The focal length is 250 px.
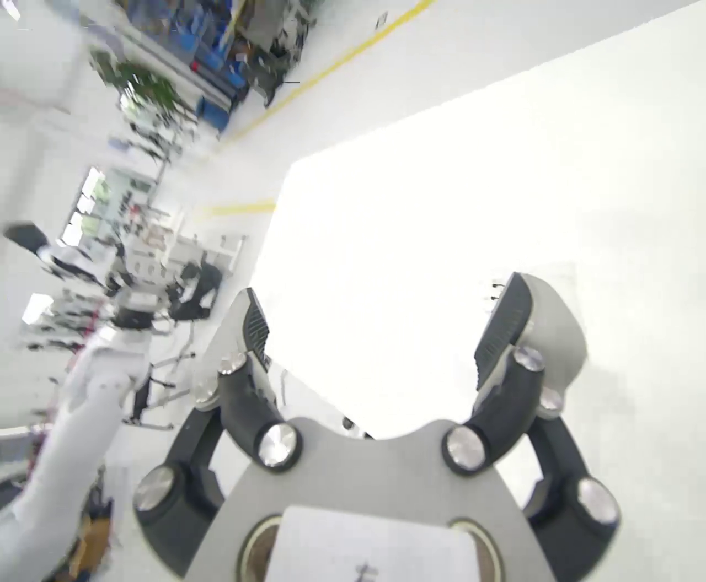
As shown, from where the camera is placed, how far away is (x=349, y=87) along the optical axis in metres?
2.130

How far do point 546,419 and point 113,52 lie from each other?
6.168m

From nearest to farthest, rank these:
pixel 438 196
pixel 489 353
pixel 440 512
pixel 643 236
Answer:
pixel 440 512 → pixel 489 353 → pixel 643 236 → pixel 438 196

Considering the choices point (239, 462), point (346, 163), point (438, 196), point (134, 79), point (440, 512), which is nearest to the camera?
point (440, 512)

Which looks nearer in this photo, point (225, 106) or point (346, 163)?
point (346, 163)

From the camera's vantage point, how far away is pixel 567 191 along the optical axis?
0.962 ft

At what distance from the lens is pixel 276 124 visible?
312.1 cm

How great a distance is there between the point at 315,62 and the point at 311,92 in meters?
0.430

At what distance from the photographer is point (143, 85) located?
3.886m

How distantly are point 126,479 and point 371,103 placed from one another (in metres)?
5.021

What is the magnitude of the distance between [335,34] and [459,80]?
2.122 metres

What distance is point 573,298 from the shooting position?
0.861ft

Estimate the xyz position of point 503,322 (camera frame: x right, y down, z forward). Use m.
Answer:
(0.050, 0.019, 0.094)

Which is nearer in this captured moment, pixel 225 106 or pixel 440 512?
pixel 440 512

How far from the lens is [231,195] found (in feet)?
11.639

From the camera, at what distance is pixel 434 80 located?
57.85 inches

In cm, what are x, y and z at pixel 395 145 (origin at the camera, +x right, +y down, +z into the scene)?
(4.6, -26.9, 51.8)

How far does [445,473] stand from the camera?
0.054 meters

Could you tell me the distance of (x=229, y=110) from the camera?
4.584m

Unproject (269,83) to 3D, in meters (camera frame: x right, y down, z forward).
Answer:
(-1.379, -2.502, 3.253)

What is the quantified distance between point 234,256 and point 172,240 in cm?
59.5

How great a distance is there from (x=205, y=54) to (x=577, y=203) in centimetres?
530.5

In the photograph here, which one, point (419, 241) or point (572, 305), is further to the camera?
point (419, 241)
